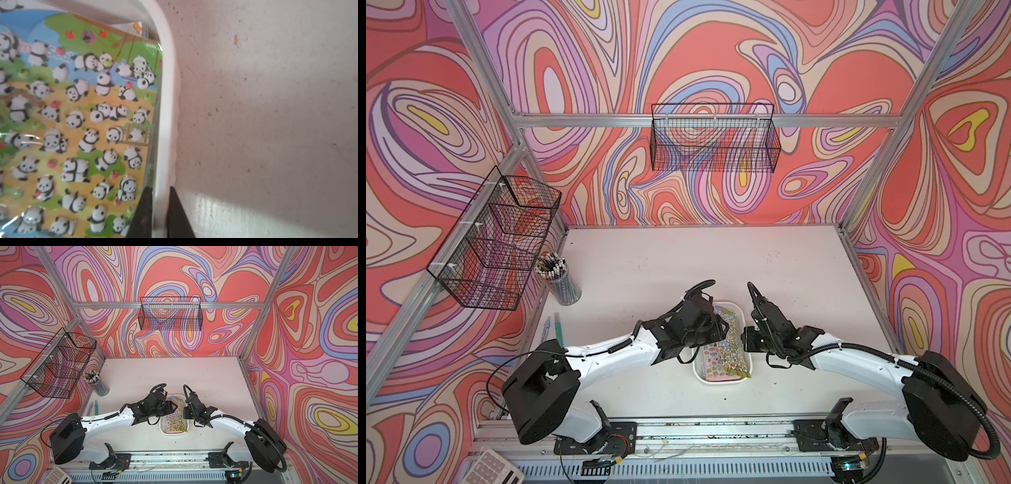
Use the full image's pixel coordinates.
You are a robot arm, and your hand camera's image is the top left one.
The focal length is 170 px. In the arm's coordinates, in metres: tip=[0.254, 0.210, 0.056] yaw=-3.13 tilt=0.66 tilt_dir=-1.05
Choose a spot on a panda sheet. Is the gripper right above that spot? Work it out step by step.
Panda sheet: pixel (71, 118)
Going straight down, the gripper lands at: (181, 172)
Error right in the image ≈ -0.057 m
Error up in the image ≈ 0.040 m
Image right, in the arm's axes = (cos(yaw), sin(yaw)) = (cos(-3.13), sin(-3.13)) = (-1.000, -0.012)
Image up, in the arm's axes = (-sin(yaw), cos(yaw)) = (0.012, -1.000)
Move = error right × image right + error up × image up = -0.057 × (-1.000, -0.012) + 0.040 × (0.012, -1.000) = (0.057, -0.039) m
Target = tip + move = (0.254, 0.210) + (0.057, -0.039) = (0.311, 0.171) m
Length of the move = √(0.057² + (-0.039)²) = 0.069 m
Lined up (within 0.02 m)? 0.069 ≥ 0.02, so no
